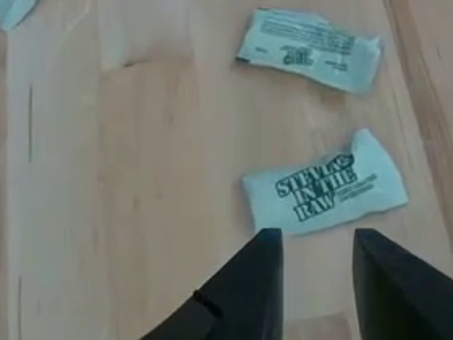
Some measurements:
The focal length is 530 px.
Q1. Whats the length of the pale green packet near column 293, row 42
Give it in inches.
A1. ~2.3 inches.

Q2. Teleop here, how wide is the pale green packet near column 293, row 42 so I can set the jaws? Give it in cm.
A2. ~2.8 centimetres.

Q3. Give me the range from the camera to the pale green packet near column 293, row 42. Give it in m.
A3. ~0.228 metres.

